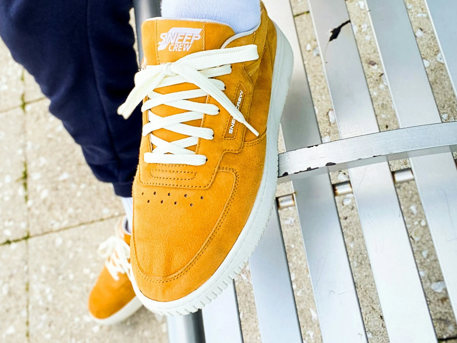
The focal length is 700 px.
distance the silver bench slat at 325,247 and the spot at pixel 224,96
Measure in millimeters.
approx. 196 mm

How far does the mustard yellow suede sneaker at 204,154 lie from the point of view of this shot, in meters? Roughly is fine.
approx. 0.63 m

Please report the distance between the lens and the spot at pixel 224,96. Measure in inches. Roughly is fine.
approx. 25 in

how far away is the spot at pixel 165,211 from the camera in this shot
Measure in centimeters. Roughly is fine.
approx. 61 cm

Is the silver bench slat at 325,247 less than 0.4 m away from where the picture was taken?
no

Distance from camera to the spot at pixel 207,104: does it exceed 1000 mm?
no

